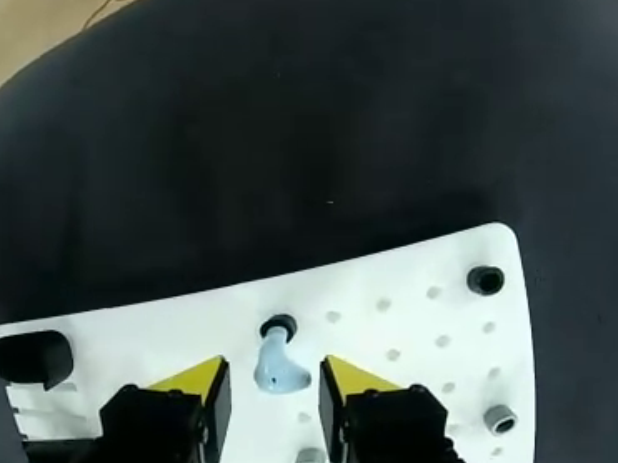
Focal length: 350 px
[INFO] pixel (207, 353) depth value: 5.4 in
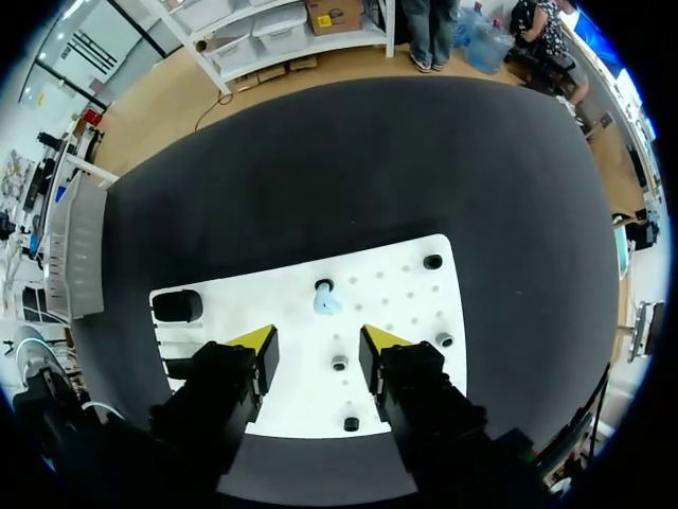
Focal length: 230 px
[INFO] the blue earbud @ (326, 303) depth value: 5.1 in
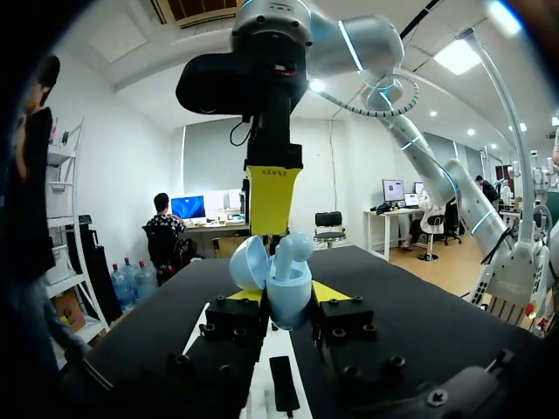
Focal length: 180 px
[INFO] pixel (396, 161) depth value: 115.2 in
